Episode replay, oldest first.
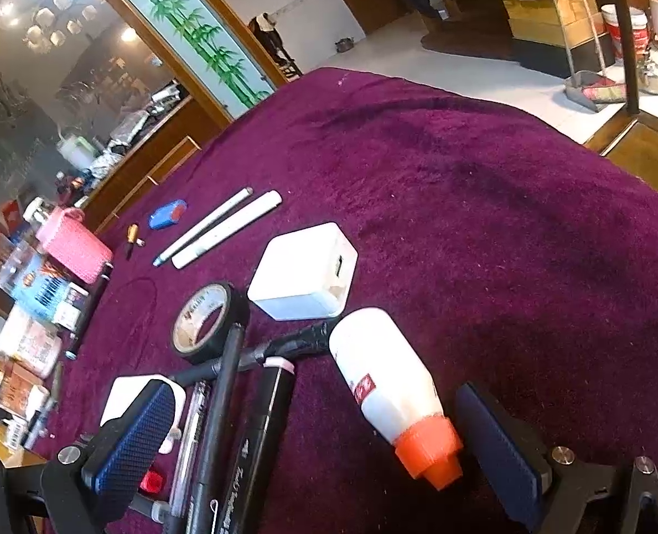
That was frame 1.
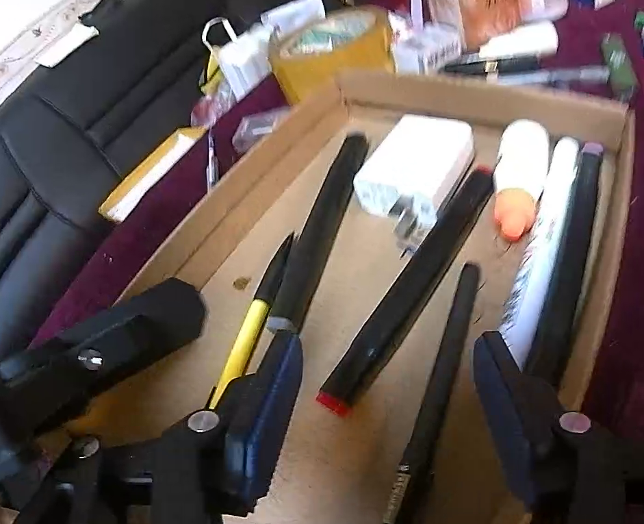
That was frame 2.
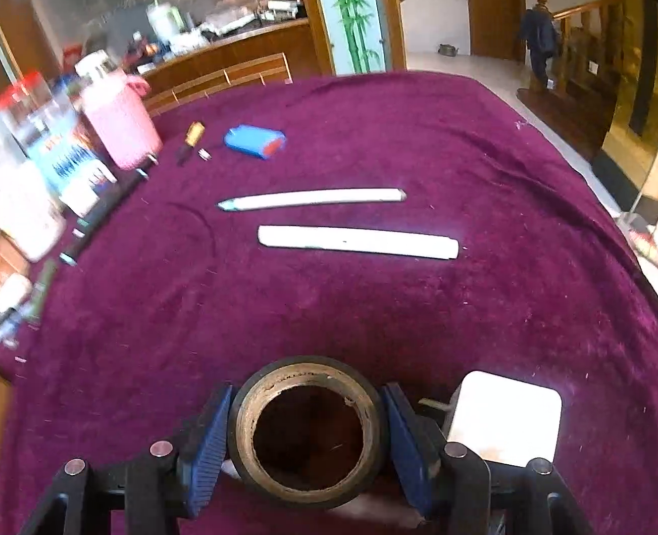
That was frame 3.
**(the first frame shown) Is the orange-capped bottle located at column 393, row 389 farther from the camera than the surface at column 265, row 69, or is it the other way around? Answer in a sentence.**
The surface at column 265, row 69 is the farther one.

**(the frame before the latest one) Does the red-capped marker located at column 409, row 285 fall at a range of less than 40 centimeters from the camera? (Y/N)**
Y.

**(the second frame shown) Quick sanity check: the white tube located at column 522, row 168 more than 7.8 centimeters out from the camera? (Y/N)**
Y.

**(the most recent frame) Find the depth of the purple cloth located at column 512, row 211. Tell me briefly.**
About 20.4 centimeters from the camera.

